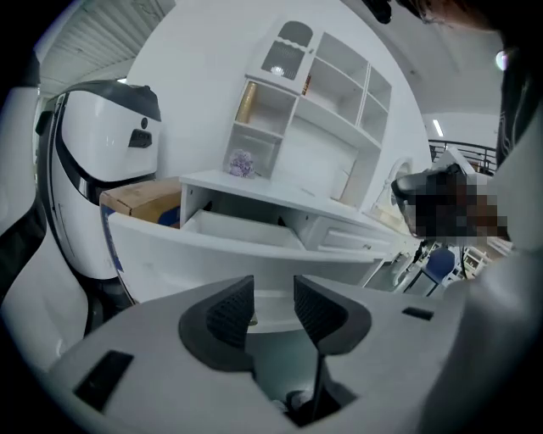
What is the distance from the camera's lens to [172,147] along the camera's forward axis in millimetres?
677

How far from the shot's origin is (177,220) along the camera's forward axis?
0.418m

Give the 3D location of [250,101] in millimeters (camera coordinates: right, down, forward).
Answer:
(-113, -565, 501)

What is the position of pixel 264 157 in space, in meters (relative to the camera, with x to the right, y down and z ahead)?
(-0.063, -0.396, 0.818)

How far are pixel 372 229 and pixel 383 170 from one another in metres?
1.086

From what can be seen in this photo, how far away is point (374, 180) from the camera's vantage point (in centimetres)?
107.8

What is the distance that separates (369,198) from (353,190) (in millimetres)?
456

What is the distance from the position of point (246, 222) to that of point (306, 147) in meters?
0.745

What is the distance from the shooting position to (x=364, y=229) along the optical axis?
44.0 cm

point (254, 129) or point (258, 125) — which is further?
point (258, 125)

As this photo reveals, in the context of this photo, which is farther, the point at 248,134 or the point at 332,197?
the point at 332,197

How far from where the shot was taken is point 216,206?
70.3 centimetres

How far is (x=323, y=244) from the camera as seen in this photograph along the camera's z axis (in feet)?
1.401

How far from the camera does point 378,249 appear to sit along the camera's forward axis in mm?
527

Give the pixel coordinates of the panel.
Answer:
(204,253)

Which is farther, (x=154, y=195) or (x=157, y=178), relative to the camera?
(x=157, y=178)

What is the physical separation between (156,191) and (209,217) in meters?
0.196

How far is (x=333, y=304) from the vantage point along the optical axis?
0.059m
